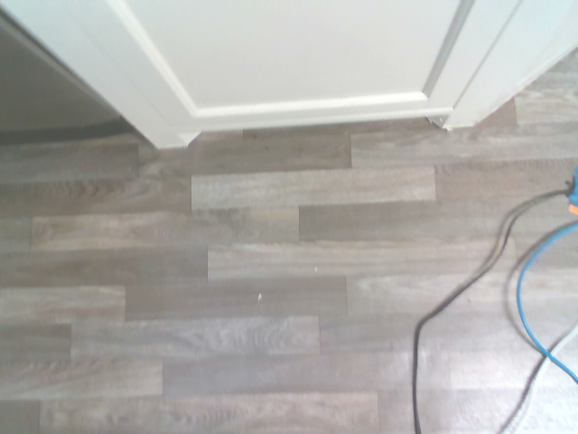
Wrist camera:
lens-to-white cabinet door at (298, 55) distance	0.738 m.
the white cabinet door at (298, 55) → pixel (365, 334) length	0.481 m.
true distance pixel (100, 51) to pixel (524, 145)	0.707 m.
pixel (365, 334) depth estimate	0.940 m.
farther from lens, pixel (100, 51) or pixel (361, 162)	Pixel (361, 162).
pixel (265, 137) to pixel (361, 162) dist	0.180 m.
